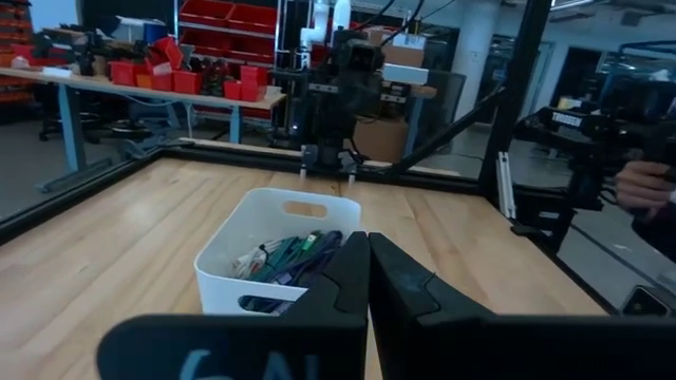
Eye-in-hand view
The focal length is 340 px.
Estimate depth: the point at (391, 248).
9.1 centimetres.
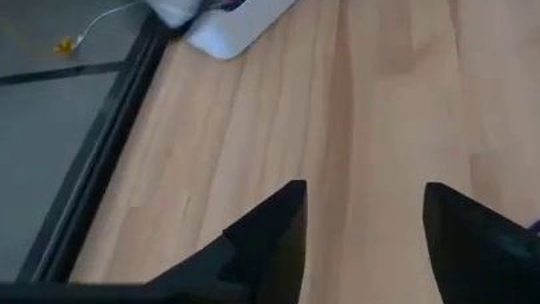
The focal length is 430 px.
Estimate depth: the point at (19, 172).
207.0 centimetres.
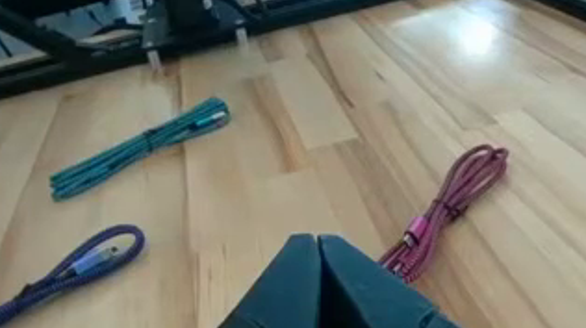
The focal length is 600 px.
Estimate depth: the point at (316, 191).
40.6 centimetres.
